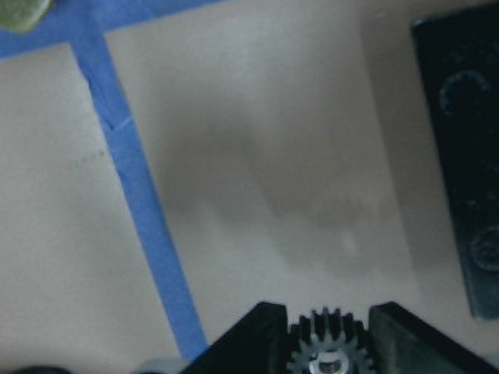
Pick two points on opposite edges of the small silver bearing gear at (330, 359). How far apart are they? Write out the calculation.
Actual size: about 1.9 cm
Endpoints: (290, 359), (372, 359)
Apparent size = 372 - 290 = 82 px
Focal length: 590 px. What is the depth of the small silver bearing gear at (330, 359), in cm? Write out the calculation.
Depth = focal length * actual size / apparent size = 590 * 1.9 / 82 = 13.7 cm
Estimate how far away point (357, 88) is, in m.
0.160
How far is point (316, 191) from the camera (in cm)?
16.9
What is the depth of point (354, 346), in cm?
13.8
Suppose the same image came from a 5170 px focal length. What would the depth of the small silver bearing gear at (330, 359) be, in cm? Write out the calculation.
Depth = focal length * actual size / apparent size = 5170 * 1.9 / 82 = 119.8 cm
